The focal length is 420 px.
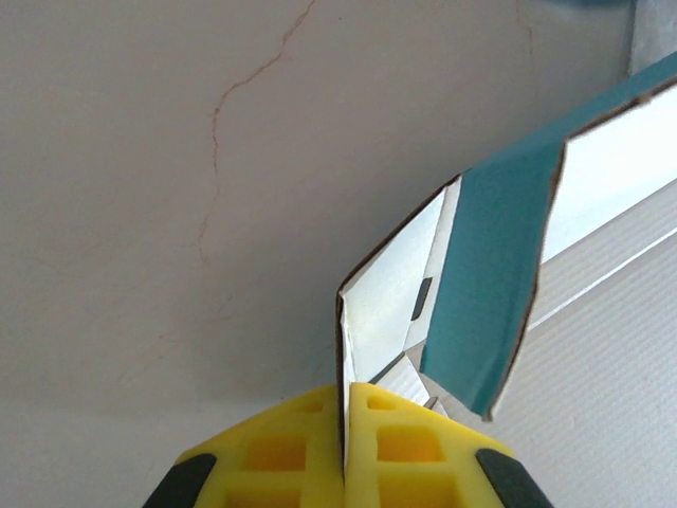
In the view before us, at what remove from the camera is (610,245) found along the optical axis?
0.690 feet

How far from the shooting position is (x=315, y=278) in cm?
18.1

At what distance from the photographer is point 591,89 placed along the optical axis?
0.691ft

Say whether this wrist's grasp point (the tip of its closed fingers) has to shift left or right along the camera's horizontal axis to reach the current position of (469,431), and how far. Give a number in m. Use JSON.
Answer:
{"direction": "right", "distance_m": 0.020}

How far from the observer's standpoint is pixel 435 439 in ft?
0.224

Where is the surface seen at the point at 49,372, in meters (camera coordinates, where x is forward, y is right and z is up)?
(0.160, -0.113, -0.046)

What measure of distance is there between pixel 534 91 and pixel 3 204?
238 mm

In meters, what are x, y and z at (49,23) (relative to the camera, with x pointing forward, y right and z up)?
(0.163, -0.114, 0.091)

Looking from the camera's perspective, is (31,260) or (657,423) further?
(657,423)

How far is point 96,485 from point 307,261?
12.1cm

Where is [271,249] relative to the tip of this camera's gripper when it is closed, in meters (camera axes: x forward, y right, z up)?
(0.084, -0.030, 0.037)

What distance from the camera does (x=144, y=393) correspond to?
0.546 feet

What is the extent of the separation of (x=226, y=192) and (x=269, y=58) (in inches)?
2.41

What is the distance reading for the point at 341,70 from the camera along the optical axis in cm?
18.5

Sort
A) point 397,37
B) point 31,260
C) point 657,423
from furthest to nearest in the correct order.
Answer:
point 657,423 → point 397,37 → point 31,260

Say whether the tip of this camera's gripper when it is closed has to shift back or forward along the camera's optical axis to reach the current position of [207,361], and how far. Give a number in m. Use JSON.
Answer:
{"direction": "forward", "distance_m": 0.078}

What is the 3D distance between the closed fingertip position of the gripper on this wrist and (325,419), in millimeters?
19

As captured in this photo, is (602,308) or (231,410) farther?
(602,308)

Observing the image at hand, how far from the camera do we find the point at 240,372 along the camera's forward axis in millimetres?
174

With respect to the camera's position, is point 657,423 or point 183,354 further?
point 657,423

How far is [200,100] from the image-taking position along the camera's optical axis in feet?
0.569

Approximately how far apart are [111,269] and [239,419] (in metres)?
0.080

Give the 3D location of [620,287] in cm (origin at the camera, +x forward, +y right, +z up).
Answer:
(21.1, 14.4, -1.7)

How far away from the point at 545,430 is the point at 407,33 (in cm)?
20.1

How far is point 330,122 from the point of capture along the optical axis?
18.4 cm

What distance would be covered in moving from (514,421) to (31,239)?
0.224 meters

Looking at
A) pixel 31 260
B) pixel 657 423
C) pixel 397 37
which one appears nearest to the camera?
pixel 31 260
